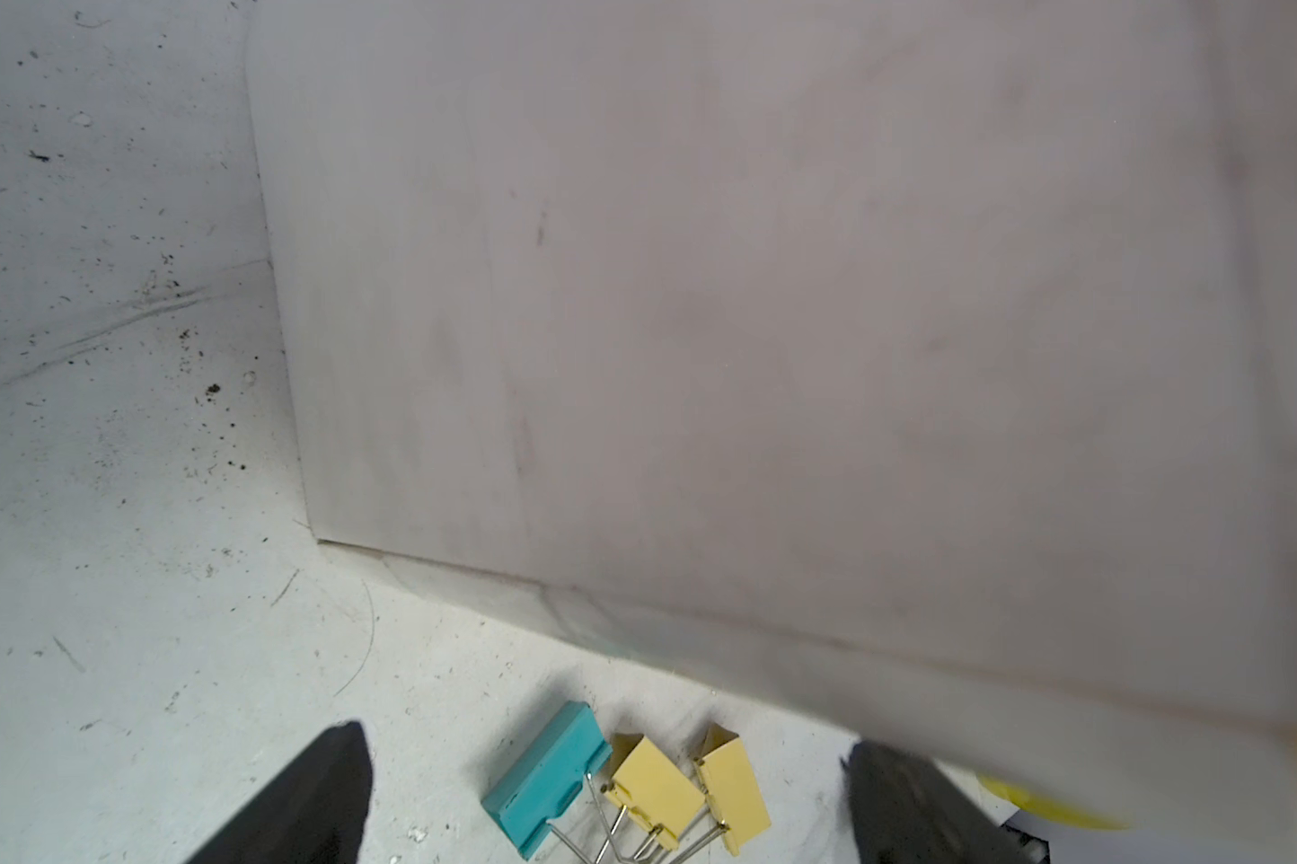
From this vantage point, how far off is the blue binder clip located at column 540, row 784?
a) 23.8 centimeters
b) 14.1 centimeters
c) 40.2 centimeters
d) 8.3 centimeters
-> a) 23.8 centimeters
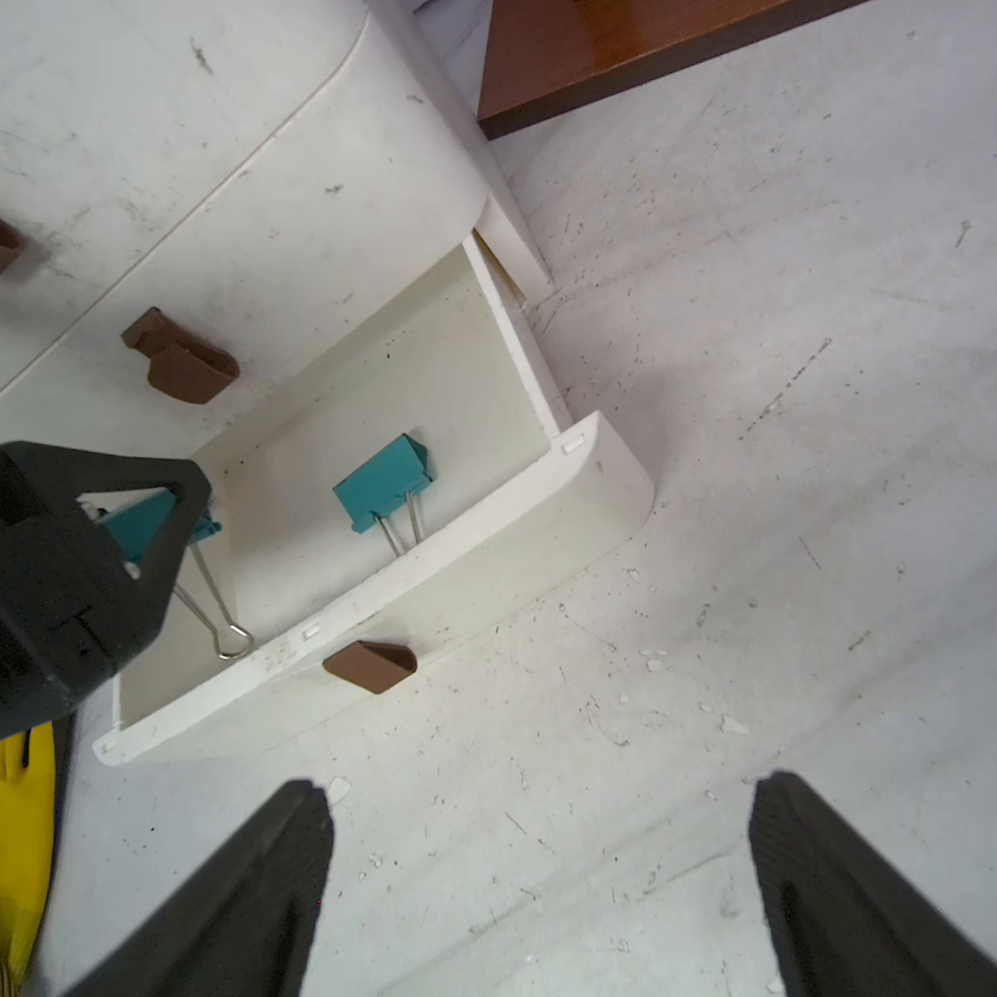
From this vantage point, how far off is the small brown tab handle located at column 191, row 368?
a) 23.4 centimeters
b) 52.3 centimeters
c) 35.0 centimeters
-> a) 23.4 centimeters
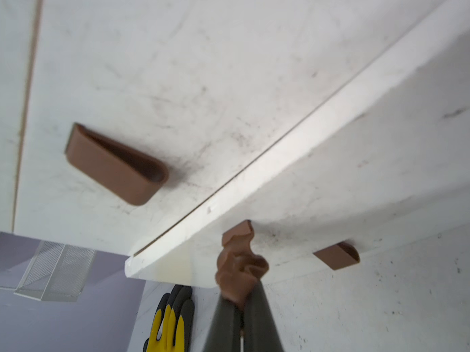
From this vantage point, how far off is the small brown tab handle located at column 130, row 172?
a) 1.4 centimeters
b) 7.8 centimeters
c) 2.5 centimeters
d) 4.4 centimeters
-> b) 7.8 centimeters
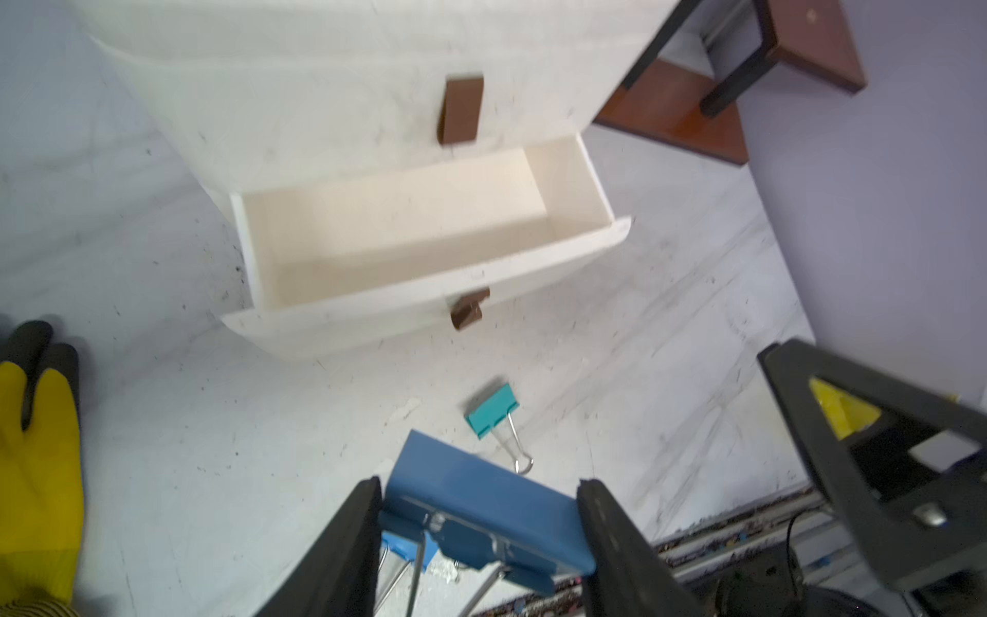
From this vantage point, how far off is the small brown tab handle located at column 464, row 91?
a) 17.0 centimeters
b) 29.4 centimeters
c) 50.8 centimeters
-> a) 17.0 centimeters
